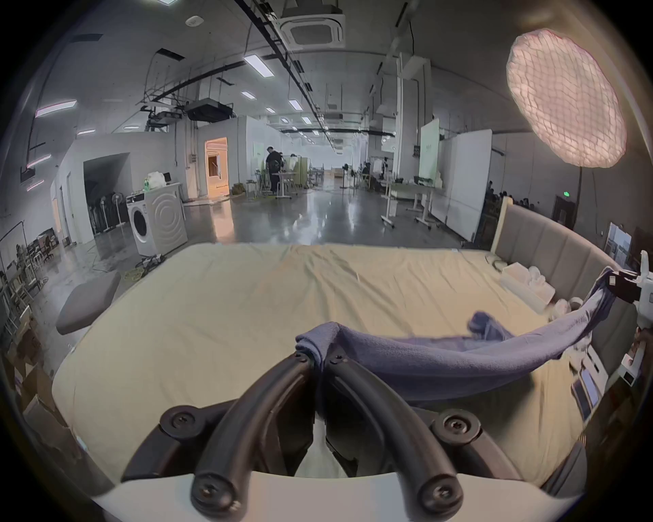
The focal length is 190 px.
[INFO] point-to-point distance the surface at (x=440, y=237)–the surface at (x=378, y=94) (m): 6.19
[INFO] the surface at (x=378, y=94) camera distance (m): 5.14
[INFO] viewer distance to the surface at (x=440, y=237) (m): 2.77
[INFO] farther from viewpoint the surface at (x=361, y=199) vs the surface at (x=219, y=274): surface at (x=361, y=199)
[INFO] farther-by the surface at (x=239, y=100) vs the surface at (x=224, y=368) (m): 4.67
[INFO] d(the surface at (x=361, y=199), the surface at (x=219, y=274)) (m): 4.94
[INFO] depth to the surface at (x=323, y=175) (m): 6.35
